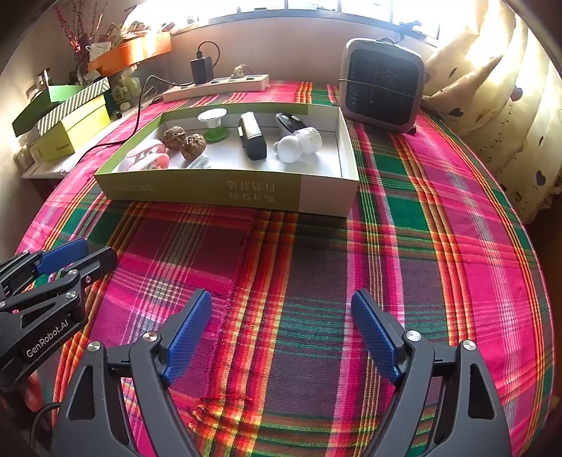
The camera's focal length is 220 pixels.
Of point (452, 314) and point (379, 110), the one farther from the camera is point (379, 110).
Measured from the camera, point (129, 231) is 15.3 centimetres away.
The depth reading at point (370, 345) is 8.2 centimetres.
